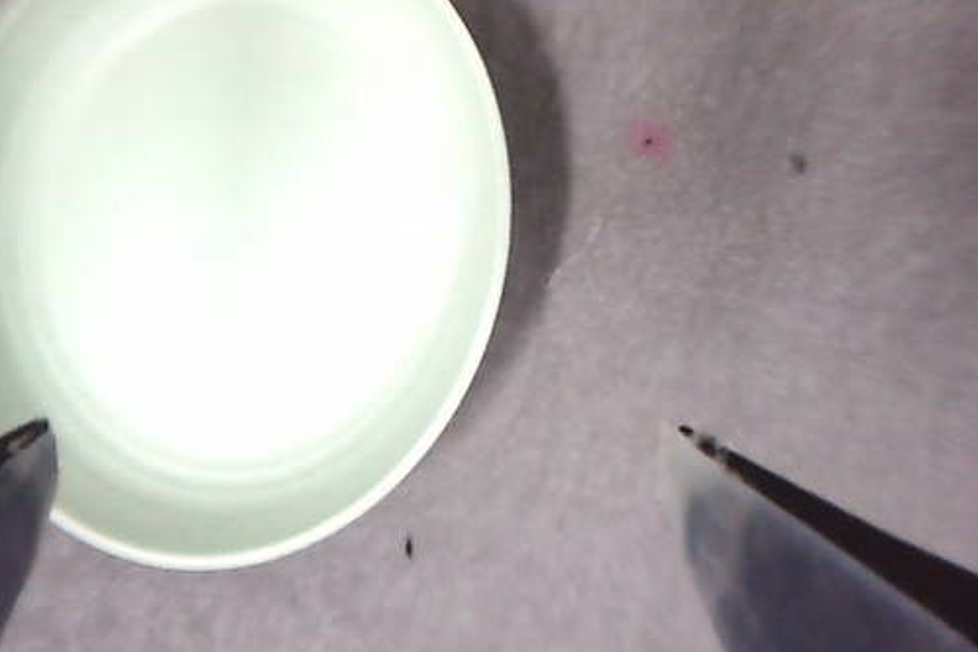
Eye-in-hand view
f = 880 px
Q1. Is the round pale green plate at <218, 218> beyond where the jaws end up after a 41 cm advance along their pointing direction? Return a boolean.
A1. False

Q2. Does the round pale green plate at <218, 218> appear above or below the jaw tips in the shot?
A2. Above

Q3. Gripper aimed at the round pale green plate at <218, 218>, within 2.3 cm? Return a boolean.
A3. False

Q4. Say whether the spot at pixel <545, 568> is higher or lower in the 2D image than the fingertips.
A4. Lower

